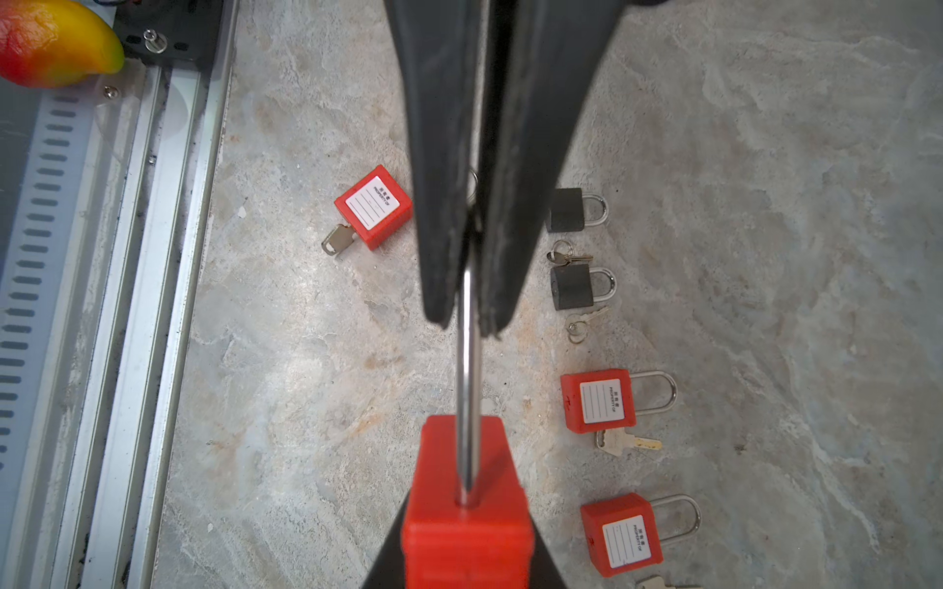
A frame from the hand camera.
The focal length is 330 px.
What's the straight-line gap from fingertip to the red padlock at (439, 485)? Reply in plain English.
About 3.4 cm straight-line.

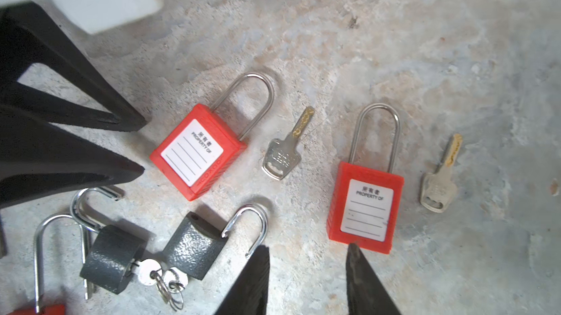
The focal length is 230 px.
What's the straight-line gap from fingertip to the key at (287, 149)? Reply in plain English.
About 7.6 cm straight-line.

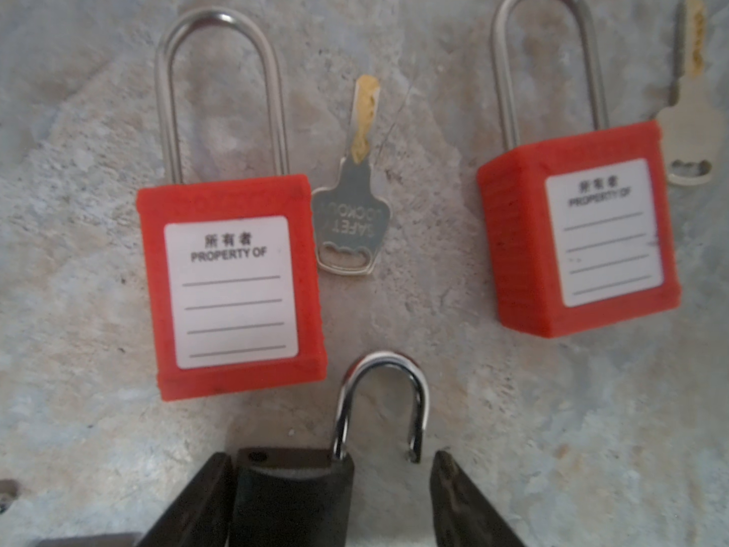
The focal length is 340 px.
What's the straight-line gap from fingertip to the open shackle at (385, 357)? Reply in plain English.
About 3.5 cm straight-line.

